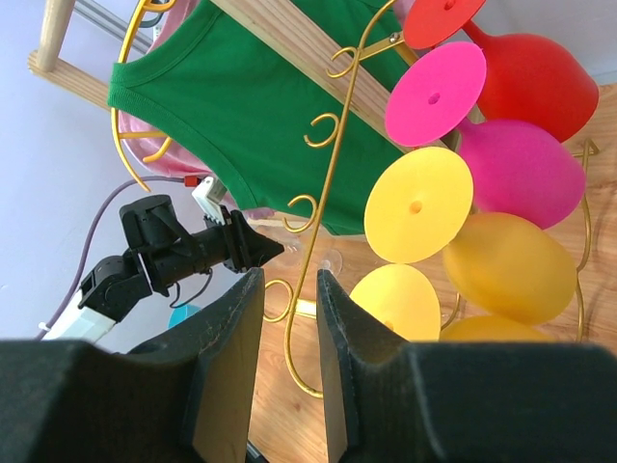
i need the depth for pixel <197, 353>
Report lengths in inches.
2.7
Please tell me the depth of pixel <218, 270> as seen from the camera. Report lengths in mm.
1014
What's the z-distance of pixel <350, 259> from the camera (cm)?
72.9
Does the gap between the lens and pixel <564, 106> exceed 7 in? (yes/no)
Yes.
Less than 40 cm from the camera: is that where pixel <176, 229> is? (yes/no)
No.
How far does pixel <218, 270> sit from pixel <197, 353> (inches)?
38.4
